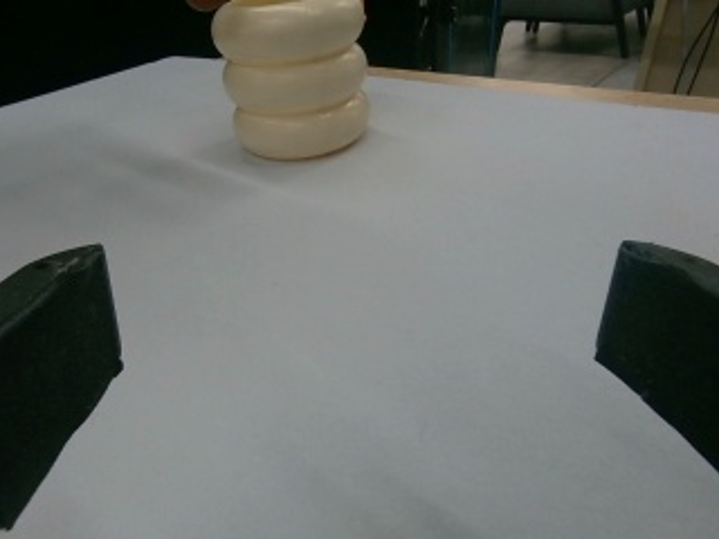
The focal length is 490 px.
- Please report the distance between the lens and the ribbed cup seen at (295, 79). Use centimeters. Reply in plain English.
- Roughly 30.9 cm.
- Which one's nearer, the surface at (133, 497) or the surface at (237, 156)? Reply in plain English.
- The surface at (133, 497) is nearer.
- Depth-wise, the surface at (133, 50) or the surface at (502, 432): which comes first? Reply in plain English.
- The surface at (502, 432) is nearer.
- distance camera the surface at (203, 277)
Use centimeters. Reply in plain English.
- That's 23.9 cm.
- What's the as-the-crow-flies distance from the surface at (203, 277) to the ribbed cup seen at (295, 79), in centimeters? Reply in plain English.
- Estimated: 14.8 cm.
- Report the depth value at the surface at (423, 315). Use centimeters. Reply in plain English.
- The depth is 20.5 cm.
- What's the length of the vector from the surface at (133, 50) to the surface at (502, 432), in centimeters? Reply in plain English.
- Looks like 85.3 cm.
